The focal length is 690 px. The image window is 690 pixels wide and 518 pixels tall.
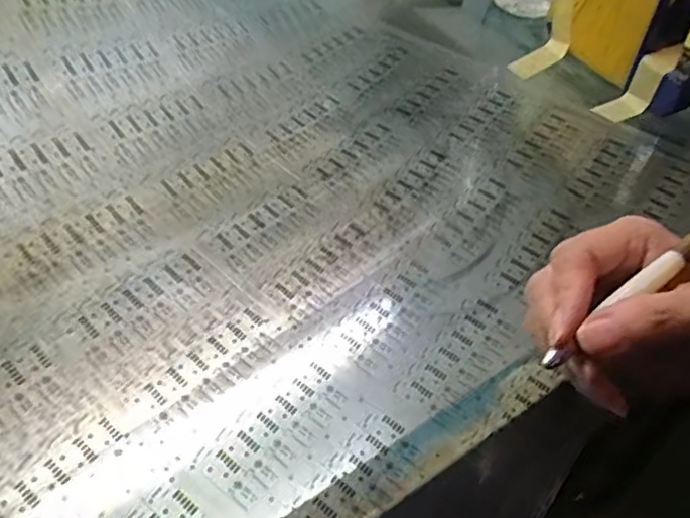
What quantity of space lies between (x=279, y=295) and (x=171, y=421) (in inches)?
3.59

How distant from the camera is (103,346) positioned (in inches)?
12.08

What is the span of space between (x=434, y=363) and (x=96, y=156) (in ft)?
0.675

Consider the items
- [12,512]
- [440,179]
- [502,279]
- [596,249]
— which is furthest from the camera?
[440,179]

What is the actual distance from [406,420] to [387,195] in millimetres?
152

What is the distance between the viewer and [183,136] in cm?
41.0

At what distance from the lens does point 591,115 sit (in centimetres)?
48.8

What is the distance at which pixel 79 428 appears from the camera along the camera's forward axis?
28.0cm

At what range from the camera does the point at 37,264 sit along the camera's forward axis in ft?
1.026

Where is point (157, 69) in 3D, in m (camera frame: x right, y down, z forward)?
(-0.115, -0.117, 0.429)

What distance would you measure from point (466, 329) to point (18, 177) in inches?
9.13

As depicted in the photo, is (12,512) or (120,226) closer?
(12,512)

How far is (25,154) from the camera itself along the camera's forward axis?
33.7cm

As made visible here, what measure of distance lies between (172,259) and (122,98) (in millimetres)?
111

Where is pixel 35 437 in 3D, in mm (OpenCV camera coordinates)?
(-121, 70, 271)

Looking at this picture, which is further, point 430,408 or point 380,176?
point 380,176

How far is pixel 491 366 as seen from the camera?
1.135ft

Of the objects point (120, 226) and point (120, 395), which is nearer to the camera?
point (120, 395)

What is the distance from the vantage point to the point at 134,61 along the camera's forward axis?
1.379ft

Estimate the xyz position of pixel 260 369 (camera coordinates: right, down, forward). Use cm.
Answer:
(-4.0, 5.2, 32.5)

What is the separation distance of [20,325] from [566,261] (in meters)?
0.232

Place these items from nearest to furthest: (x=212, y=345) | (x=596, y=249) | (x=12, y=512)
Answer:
(x=12, y=512), (x=596, y=249), (x=212, y=345)

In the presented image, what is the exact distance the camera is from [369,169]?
43.9 centimetres
